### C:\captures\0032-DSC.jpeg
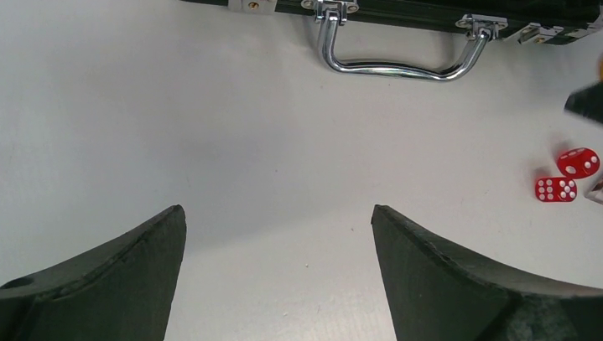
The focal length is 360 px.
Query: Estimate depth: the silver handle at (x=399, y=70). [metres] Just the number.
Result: 0.251
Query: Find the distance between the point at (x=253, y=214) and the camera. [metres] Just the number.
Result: 0.220
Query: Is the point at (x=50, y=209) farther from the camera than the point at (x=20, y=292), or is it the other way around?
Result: point at (x=50, y=209)
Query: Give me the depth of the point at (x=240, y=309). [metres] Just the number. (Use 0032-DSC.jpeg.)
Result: 0.212
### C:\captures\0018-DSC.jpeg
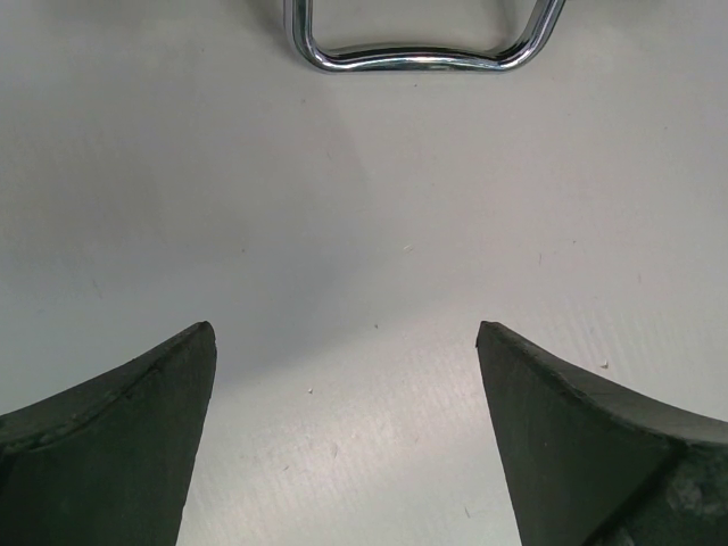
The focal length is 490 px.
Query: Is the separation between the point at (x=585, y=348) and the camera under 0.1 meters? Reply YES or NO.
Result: NO.
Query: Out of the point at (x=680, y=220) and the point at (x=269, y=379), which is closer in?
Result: point at (x=269, y=379)
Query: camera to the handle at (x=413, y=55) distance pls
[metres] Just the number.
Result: 0.206
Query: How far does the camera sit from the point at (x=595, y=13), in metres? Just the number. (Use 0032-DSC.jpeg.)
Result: 0.257
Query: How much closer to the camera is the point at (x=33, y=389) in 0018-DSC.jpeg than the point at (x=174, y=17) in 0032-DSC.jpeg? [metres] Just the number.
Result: 0.052
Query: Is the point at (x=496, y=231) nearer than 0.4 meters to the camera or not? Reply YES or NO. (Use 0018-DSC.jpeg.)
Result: YES.
